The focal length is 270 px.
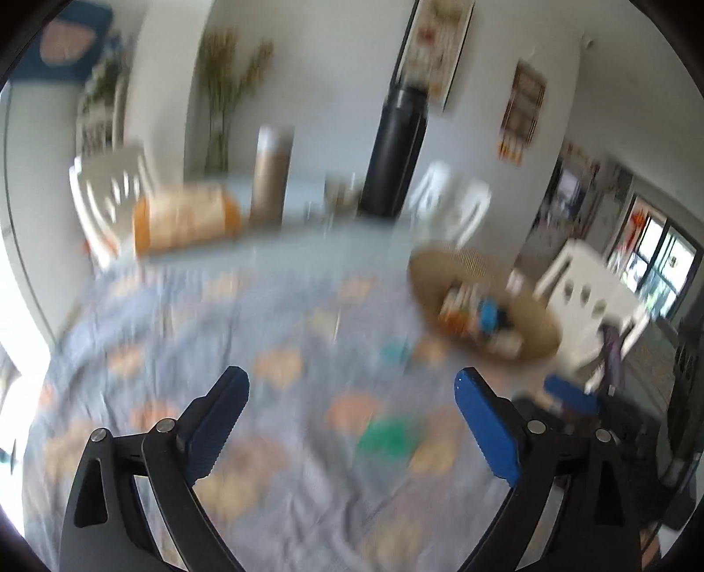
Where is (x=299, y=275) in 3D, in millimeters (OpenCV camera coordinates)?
(-76, -28, 412)

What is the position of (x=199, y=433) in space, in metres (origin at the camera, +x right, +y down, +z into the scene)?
(-0.046, 0.043, 0.066)

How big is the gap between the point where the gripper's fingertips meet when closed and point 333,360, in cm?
17.1

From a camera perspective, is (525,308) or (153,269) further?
(525,308)

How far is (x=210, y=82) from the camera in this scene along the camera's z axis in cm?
59.2

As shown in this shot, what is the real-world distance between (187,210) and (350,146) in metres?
0.779

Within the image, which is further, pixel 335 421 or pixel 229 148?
pixel 229 148

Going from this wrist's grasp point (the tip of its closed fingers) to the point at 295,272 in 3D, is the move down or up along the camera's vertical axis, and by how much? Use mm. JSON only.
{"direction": "up", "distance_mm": 69}

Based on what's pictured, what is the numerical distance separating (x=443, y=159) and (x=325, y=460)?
1.259 meters

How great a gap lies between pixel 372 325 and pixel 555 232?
4671 mm

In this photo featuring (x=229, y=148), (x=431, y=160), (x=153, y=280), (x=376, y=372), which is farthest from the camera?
(x=431, y=160)

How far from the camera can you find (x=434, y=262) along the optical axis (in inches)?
17.22

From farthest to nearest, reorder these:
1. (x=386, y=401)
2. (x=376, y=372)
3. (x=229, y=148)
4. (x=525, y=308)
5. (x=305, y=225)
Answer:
(x=229, y=148) → (x=305, y=225) → (x=525, y=308) → (x=376, y=372) → (x=386, y=401)

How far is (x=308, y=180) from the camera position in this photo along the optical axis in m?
0.914

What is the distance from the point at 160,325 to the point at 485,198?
34.05 inches

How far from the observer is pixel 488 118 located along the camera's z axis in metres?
0.977

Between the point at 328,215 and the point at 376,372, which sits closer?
the point at 376,372

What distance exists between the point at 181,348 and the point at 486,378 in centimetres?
37.6

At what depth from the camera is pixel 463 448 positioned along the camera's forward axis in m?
0.228

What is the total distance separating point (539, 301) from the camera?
0.388m

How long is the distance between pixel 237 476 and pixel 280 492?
0.120 ft

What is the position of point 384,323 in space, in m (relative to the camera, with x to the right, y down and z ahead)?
(0.048, 0.040, 0.366)

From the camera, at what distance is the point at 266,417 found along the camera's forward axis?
0.723ft

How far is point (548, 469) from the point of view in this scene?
0.045 metres

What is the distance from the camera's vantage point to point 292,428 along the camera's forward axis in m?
0.218

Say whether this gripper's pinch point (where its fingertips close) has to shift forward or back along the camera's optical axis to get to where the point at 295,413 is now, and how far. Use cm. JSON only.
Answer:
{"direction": "forward", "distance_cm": 10.1}

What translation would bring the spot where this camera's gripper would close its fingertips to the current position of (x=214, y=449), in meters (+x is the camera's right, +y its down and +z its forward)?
(-0.046, 0.019, -0.056)
